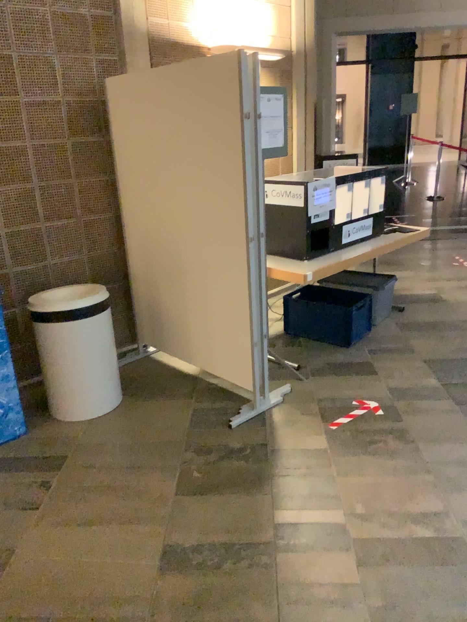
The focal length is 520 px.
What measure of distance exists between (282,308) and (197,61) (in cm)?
198

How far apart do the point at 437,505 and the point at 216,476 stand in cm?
100

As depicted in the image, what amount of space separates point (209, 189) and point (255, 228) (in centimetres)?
36

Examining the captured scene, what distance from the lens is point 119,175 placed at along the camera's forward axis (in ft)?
11.3

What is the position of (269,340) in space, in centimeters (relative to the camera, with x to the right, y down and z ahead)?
(28, 27, 390)

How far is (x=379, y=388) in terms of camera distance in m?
3.23

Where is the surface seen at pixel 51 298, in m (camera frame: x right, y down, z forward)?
(-1.05, -0.03, 2.98)

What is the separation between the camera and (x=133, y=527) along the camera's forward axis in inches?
86.9

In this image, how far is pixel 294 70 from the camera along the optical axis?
4.82 metres

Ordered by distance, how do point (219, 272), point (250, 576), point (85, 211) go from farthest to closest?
point (85, 211) → point (219, 272) → point (250, 576)

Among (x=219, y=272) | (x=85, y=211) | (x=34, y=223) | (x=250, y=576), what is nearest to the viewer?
(x=250, y=576)

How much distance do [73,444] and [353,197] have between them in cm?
248

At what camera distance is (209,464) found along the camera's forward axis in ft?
8.52

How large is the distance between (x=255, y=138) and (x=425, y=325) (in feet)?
7.61

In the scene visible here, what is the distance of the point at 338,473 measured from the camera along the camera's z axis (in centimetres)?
247

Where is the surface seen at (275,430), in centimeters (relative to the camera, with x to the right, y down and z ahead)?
(24, 70, 286)

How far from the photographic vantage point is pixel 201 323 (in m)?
3.21

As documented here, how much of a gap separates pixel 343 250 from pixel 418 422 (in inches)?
51.7

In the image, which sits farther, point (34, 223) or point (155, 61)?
point (155, 61)

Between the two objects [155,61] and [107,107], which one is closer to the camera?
[107,107]

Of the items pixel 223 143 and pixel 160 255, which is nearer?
pixel 223 143

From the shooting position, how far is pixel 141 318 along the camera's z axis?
381 cm

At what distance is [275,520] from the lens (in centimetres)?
219
